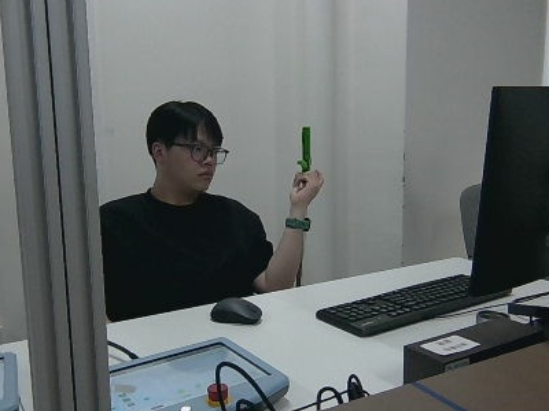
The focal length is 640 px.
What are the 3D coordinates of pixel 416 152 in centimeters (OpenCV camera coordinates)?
(53.1, -19.8, 241.2)

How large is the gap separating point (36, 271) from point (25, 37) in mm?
184

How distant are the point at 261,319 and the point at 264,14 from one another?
5.845ft

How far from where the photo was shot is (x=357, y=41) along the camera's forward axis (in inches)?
98.68

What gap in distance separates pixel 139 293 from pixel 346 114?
133.6cm

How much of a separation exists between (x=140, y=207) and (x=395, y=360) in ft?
2.745

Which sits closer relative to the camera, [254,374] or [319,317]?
[254,374]

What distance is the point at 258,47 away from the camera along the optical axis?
2724 mm

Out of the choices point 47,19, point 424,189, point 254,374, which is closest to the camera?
point 47,19

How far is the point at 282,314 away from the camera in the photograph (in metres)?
1.307

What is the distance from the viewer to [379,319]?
1.214 metres

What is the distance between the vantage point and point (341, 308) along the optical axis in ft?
4.199

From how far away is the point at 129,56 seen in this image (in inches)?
97.74

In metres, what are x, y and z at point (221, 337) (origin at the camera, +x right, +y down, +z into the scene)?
(-0.091, 0.229, 1.095)

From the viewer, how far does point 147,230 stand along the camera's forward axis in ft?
5.292

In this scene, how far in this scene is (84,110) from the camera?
506mm

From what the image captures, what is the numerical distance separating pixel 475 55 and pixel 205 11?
108.2cm

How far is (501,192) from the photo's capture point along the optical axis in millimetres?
968

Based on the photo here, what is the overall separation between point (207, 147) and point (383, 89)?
99.7cm

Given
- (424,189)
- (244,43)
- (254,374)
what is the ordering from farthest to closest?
(244,43), (424,189), (254,374)

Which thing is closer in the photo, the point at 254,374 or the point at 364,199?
the point at 254,374

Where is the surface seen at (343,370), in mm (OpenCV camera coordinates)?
(112, 268, 1032)

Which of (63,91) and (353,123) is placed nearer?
(63,91)
